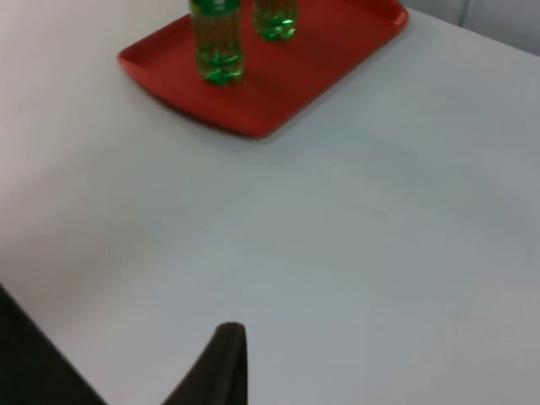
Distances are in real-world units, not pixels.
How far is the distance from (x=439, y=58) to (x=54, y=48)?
52.8cm

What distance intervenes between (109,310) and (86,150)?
0.22 metres

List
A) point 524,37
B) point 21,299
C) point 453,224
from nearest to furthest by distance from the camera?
1. point 21,299
2. point 453,224
3. point 524,37

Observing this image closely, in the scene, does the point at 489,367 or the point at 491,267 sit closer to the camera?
the point at 489,367

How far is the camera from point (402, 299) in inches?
17.85

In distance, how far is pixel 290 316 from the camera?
1.457ft

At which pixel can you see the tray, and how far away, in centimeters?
(278,83), 65.7 centimeters

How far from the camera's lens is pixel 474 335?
1.413 ft

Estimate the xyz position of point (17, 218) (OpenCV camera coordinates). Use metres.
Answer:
(-0.253, 0.001, 0.523)

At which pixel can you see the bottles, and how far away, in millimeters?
(215,42), 619 millimeters

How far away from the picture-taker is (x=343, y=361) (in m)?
0.42

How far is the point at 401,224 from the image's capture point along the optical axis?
509mm

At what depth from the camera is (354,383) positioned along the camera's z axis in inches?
15.95

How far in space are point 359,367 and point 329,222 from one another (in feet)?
0.50

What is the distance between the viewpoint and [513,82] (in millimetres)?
657

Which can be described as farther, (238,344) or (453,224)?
(453,224)

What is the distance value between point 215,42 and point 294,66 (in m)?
0.12

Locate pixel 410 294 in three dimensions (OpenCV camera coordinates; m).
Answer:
(0.125, 0.069, 0.457)

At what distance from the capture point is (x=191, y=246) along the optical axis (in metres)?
0.49
